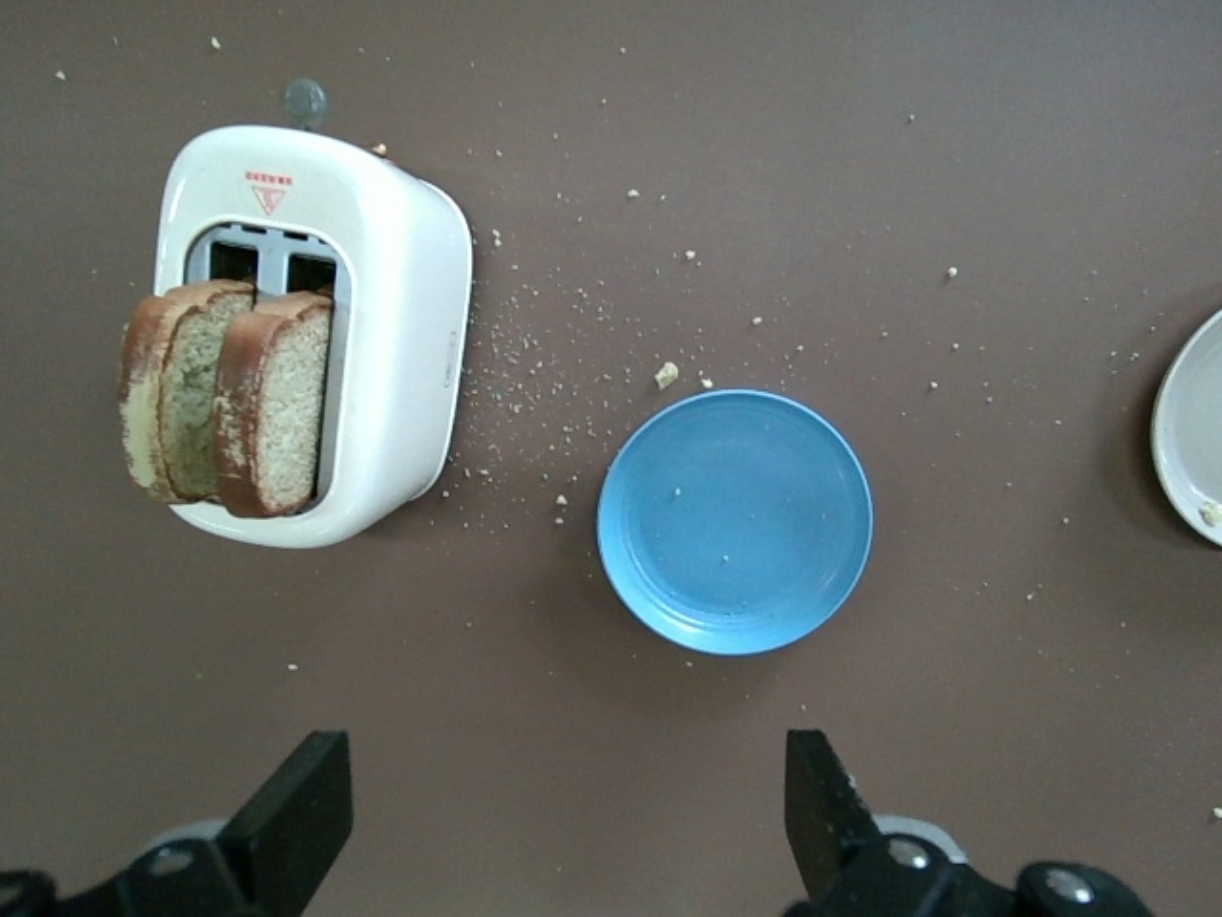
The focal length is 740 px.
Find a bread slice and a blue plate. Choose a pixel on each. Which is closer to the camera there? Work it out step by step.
Bread slice: at (273, 352), depth ≈ 32.9 cm
Blue plate: at (736, 514), depth ≈ 55.1 cm
Compare the depths: 32.9 < 55.1
Closer to the camera: bread slice
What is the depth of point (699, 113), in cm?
50.3
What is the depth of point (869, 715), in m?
0.58
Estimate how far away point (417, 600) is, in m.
0.58
